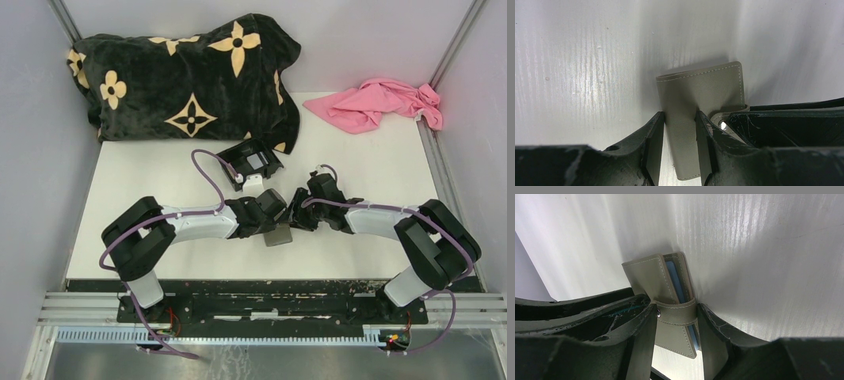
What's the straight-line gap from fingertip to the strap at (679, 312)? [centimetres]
1.1 cm.
